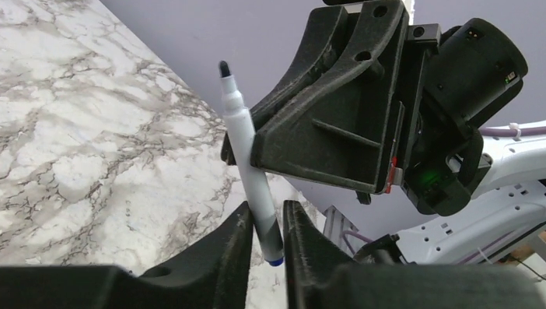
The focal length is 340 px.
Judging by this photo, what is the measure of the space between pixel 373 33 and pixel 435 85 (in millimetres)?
96

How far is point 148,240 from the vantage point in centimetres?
37.3

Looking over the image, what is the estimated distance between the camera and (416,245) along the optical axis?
1.432ft

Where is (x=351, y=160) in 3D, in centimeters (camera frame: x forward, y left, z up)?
(16.7, -3.9, -0.3)

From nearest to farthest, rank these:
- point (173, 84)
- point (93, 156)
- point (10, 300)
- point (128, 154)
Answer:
point (10, 300), point (93, 156), point (128, 154), point (173, 84)

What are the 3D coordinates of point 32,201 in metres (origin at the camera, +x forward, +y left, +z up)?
(0.315, 0.222, -0.044)

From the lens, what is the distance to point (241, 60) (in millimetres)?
737

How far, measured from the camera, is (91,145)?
41.7 cm

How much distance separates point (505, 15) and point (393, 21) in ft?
1.932

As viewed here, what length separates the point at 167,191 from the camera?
0.451 metres

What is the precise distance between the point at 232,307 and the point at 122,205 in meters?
0.339

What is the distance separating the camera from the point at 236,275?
3.71 inches

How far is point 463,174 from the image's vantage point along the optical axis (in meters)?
0.284

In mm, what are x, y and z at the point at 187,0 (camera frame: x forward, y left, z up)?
(729, 180, 326)

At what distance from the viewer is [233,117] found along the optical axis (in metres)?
0.117

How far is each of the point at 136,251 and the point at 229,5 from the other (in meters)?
0.548

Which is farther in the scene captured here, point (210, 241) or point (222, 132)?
point (222, 132)

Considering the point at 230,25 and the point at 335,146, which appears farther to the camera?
the point at 230,25

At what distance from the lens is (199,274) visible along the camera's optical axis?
0.227 ft

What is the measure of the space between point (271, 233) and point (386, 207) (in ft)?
2.230

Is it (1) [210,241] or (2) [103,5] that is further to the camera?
(2) [103,5]

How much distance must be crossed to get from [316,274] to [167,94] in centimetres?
62.7

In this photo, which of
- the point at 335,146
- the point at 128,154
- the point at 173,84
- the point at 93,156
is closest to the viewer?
the point at 335,146
